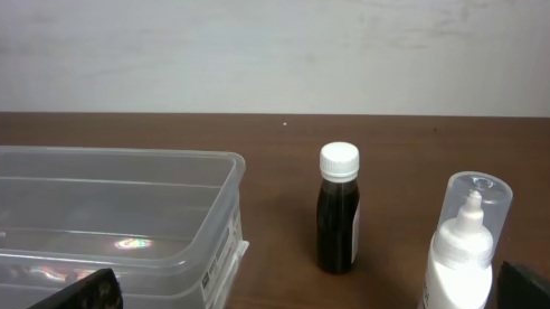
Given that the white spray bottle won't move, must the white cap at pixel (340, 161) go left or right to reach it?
right

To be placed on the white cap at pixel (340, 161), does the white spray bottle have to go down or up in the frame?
up

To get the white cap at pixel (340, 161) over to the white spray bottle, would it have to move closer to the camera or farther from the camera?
closer

